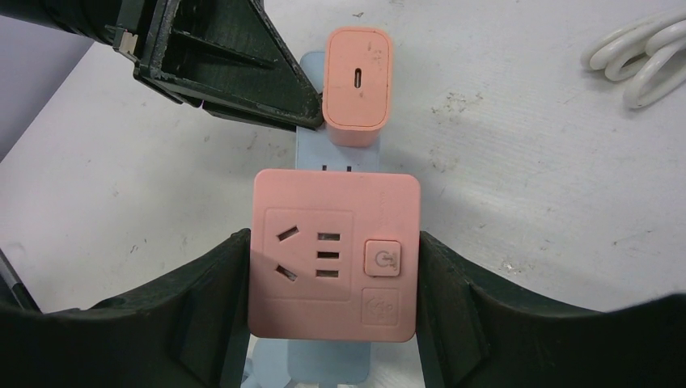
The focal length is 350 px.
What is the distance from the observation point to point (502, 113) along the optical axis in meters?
0.253

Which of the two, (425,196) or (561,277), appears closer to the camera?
(561,277)

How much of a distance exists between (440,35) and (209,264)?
282 mm

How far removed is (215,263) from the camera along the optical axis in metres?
0.101

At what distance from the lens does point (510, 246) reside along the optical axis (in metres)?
0.218

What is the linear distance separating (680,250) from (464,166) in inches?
4.85

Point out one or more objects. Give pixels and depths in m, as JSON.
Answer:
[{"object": "pink cube plug", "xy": [336, 255], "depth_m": 0.120}, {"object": "bench", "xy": [525, 162], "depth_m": 0.233}, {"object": "pink charger", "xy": [357, 77], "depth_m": 0.149}]

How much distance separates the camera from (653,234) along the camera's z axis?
19.2 centimetres

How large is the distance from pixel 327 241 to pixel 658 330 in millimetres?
90

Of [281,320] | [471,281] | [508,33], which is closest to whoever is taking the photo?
[471,281]

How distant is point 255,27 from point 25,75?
0.561 meters

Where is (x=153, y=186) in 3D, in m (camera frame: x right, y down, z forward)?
(-0.198, -0.008, 0.369)

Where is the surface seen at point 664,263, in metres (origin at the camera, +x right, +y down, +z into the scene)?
(0.174, 0.037, 0.186)

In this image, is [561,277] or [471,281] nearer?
[471,281]

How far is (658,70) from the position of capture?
0.652 ft

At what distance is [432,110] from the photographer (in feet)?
0.905

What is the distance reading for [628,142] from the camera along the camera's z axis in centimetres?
21.4

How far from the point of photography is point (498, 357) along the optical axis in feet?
0.212
